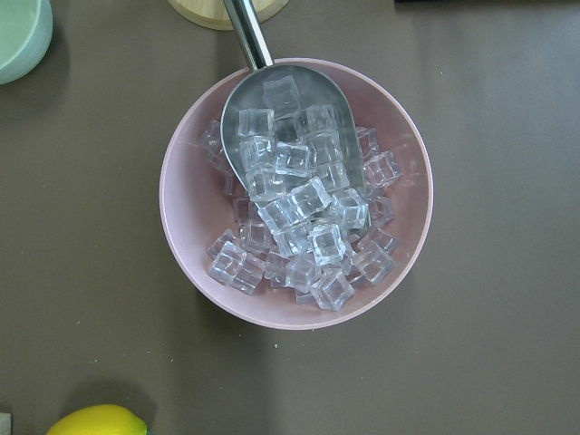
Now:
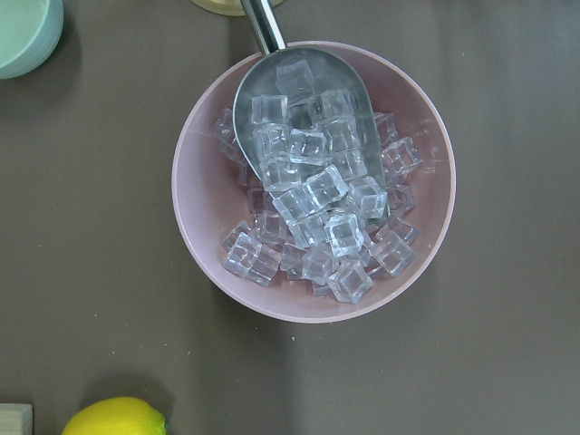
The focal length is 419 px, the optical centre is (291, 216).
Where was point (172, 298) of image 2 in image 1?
[156, 306]
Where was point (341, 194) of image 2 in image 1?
[324, 205]
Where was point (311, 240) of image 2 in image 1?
[295, 249]
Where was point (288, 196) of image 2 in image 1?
[273, 206]
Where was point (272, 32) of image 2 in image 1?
[259, 48]
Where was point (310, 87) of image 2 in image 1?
[296, 102]
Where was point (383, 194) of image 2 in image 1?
[365, 205]
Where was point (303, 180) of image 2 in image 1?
[287, 191]
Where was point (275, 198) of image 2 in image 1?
[261, 208]
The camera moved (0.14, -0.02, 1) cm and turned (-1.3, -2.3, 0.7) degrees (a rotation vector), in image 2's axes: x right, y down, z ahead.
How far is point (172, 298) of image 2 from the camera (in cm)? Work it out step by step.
Same point in image 1: (156, 306)
Lens distortion: small
Without the rotation = (156, 306) rotated by (1.3, 2.3, -0.7) degrees = (176, 297)
Disparity in x = 176 - 172 = 4 px, too small to triangulate
Estimated depth ~ 39.6 cm
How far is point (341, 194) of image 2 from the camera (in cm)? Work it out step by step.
Same point in image 1: (324, 205)
Lens distortion: small
Without the rotation = (324, 205) rotated by (1.3, 2.3, -0.7) degrees = (341, 195)
Disparity in y = 195 - 194 = 1 px, too small to triangulate
Estimated depth ~ 29.7 cm
